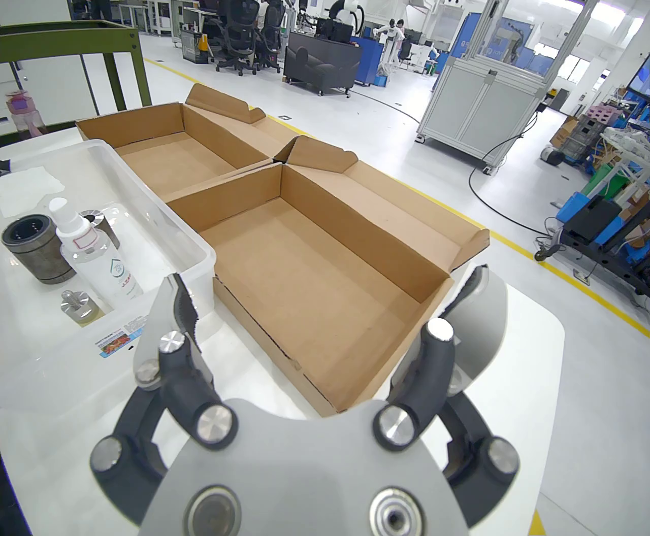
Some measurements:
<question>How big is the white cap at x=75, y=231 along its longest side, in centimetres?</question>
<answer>roughly 4.7 cm</answer>
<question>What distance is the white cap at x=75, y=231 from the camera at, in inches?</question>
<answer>roughly 8.0 in</answer>
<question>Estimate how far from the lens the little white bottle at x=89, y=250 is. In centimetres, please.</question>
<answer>roughly 21.4 cm</answer>
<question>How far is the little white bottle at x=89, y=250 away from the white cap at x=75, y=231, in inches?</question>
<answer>roughly 0.8 in</answer>
